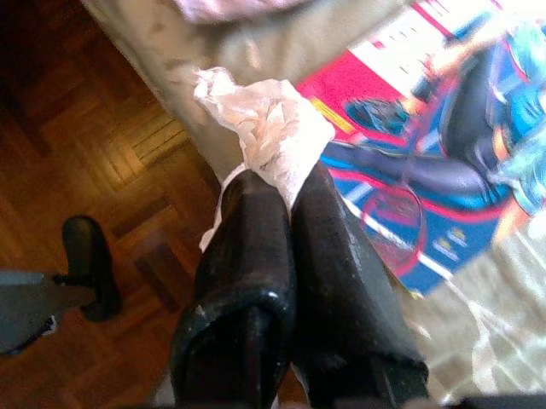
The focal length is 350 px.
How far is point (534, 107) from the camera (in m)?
0.205
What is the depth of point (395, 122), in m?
0.204
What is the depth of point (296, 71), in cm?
21.0
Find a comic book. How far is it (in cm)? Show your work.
Location: (432, 102)
Edges: (380, 28), (521, 224)
Span in pixels = sqrt((521 - 380)^2 + (224 - 28)^2) = 241 px
True span ≈ 14.8 cm
Distance from the camera = focal length * true span / span in pixels = 350 * 14.8 / 241 = 21.5 cm
